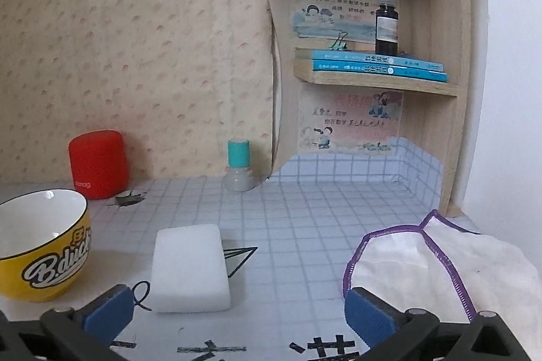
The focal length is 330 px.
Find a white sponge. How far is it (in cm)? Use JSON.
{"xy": [190, 276], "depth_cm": 27.0}
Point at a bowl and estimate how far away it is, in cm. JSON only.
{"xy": [21, 229], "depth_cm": 28.6}
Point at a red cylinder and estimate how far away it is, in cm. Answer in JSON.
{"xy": [97, 153], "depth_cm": 43.4}
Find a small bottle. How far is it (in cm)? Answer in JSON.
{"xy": [388, 16], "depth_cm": 29.0}
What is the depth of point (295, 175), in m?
0.497
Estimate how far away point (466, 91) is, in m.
0.299
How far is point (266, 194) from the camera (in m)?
0.459
